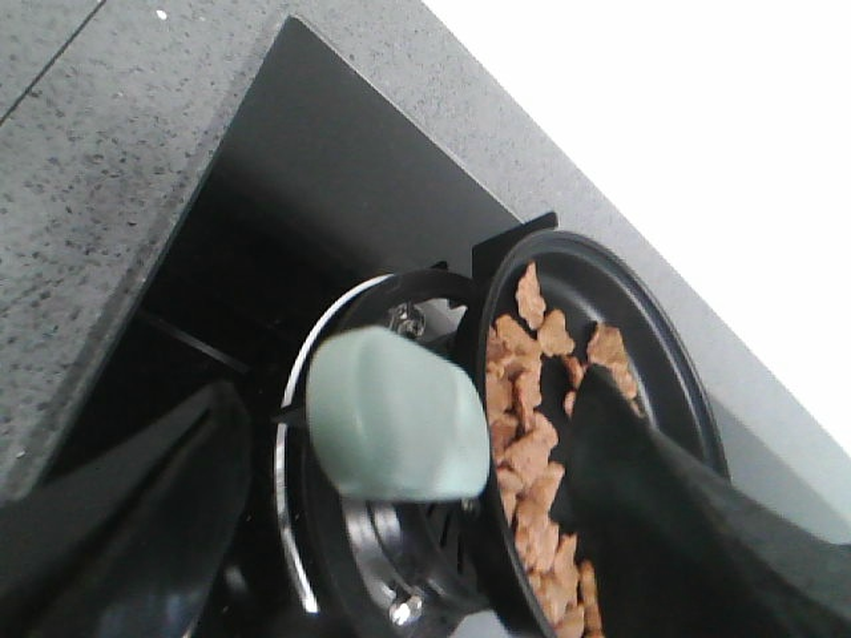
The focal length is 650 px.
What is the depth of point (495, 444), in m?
0.207
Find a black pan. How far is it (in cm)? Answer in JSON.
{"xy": [587, 282], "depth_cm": 28.3}
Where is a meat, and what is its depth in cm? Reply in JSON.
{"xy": [529, 302], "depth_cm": 25.5}
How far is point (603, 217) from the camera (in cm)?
49.7
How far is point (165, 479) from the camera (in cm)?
8.2
